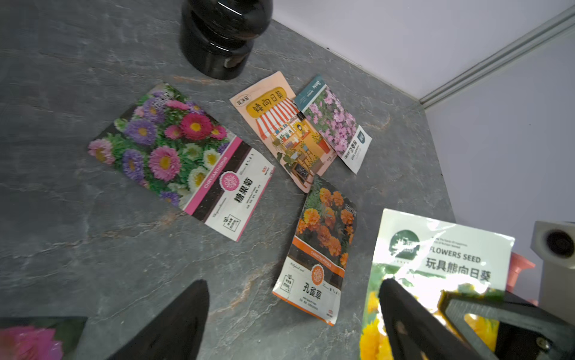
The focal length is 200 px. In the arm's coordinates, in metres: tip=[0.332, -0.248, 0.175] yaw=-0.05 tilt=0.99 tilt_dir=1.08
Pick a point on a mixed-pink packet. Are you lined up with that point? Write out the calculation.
Mixed-pink packet: pixel (175, 149)
Where the gripper would land if lowered straight down: (212, 277)
Offset right in the picture ≈ -0.061 m
Offset up in the picture ≈ 0.129 m
Picture right, in the arm's axes = (cos(yaw), sin(yaw)) = (cos(-0.05), sin(-0.05)) = (0.999, -0.050)
Picture up, in the arm's axes = (-sin(yaw), cos(yaw)) = (0.050, 0.999)
Move = offset right × picture right + offset up × picture up = -0.061 × (0.999, -0.050) + 0.129 × (0.050, 0.999) = (-0.054, 0.132) m
Target = tip + move = (0.332, -0.248) + (-0.054, 0.132) = (0.278, -0.116) m
Distance to move = √((-0.054)² + 0.132²) = 0.143 m
Lined up (within 0.02 m)? 0.143 ≥ 0.02, so no
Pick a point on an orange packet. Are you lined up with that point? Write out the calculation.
Orange packet: pixel (324, 243)
Where the gripper would land if lowered straight down: (212, 277)
Offset right in the picture ≈ 0.151 m
Offset up in the picture ≈ 0.040 m
Picture right, in the arm's axes = (cos(yaw), sin(yaw)) = (cos(-0.05), sin(-0.05)) = (0.999, -0.050)
Picture up, in the arm's axes = (-sin(yaw), cos(yaw)) = (0.050, 0.999)
Move = offset right × picture right + offset up × picture up = 0.151 × (0.999, -0.050) + 0.040 × (0.050, 0.999) = (0.153, 0.032) m
Target = tip + move = (0.332, -0.248) + (0.153, 0.032) = (0.485, -0.216) m
Distance to move = √(0.153² + 0.032²) = 0.156 m
Lined up (within 0.02 m)? 0.156 ≥ 0.02, so no
